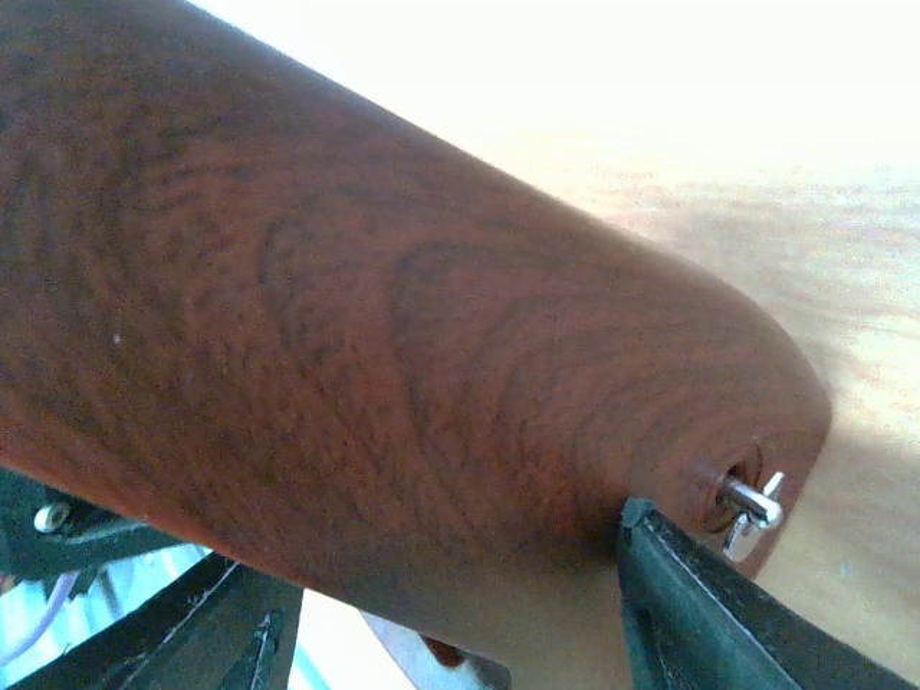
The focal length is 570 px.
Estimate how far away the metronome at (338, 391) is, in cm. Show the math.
Actual span ≈ 5.9 cm
Edges: (261, 570), (446, 144)
Apparent span = √((446 − 261)² + (570 − 144)²) = 464 px
Distance from the camera = focal length × actual span / apparent span = 570 × 5.9 / 464 = 7.2 cm
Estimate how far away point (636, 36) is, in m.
0.226
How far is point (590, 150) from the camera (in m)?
0.218
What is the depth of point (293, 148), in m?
0.065
